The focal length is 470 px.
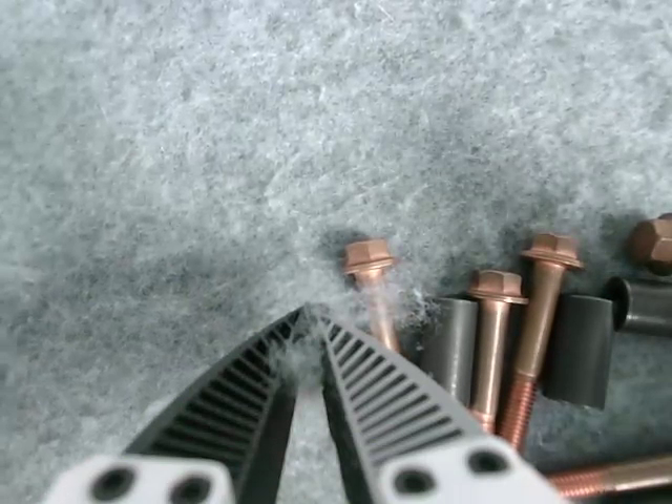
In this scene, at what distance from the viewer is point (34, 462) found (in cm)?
15.7

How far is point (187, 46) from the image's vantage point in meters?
0.174

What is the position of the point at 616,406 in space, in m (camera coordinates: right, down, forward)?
(0.090, 0.049, 0.152)

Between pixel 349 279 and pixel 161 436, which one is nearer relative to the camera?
pixel 161 436

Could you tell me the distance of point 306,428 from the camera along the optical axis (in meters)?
0.155

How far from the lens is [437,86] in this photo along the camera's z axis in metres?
0.168

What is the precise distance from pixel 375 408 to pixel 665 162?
0.457ft

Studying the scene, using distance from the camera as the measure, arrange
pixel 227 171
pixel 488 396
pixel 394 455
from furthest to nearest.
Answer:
pixel 227 171 → pixel 488 396 → pixel 394 455

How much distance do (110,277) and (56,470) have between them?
0.215ft

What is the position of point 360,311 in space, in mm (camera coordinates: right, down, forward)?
(8, 19, 155)

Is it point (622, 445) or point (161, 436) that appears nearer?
point (161, 436)

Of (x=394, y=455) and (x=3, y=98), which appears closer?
(x=394, y=455)

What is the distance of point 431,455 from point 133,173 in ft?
0.459

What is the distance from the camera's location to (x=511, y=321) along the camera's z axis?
0.504 feet

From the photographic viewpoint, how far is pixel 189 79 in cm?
17.2

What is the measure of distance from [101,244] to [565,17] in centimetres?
18.2

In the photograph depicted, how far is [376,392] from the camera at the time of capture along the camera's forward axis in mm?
96

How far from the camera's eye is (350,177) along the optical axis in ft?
0.540

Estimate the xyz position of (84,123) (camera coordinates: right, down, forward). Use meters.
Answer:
(-0.090, -0.046, 0.171)

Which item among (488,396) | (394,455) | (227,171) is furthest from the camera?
(227,171)

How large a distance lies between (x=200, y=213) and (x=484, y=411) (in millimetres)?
113

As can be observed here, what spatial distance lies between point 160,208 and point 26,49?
0.267ft

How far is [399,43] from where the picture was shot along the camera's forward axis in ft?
0.559
